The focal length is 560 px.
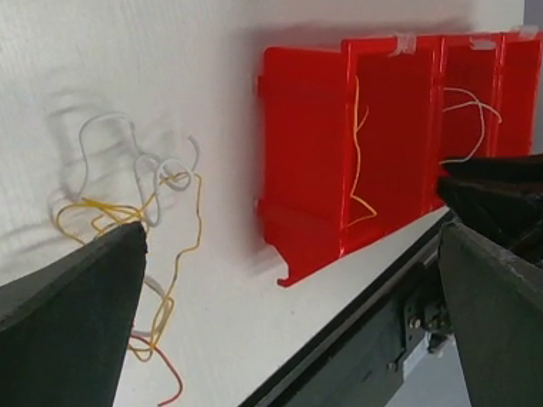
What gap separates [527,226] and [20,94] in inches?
13.61

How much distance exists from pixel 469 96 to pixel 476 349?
17.25 inches

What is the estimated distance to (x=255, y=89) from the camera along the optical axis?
38.7 centimetres

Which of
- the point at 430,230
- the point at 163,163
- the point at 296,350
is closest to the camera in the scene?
the point at 163,163

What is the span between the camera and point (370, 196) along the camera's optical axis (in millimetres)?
469

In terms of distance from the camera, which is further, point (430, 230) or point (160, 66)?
point (430, 230)

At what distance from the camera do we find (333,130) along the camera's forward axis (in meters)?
0.349

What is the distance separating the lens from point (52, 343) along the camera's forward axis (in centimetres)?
9.7

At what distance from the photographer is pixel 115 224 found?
329 mm

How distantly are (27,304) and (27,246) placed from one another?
0.714 ft

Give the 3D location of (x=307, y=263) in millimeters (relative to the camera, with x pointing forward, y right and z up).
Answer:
(392, 26, -41)

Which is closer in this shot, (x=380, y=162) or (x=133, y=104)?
(x=133, y=104)

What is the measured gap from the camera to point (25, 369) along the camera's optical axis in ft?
0.288

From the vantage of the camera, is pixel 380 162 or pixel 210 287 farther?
pixel 380 162

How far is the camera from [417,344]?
0.677 metres

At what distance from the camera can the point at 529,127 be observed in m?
0.596

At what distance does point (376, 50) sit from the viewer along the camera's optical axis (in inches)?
13.62

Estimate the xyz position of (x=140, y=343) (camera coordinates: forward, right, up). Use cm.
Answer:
(36.3, -8.2, -8.8)

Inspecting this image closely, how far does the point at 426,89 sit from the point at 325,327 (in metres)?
0.238

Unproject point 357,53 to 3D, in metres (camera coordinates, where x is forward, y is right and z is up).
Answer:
(0.334, 0.053, 0.091)

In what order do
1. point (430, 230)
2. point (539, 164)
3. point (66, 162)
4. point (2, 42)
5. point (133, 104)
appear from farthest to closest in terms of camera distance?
point (430, 230), point (539, 164), point (133, 104), point (66, 162), point (2, 42)

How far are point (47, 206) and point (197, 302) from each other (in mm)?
135

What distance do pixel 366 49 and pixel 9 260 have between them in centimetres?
23.2
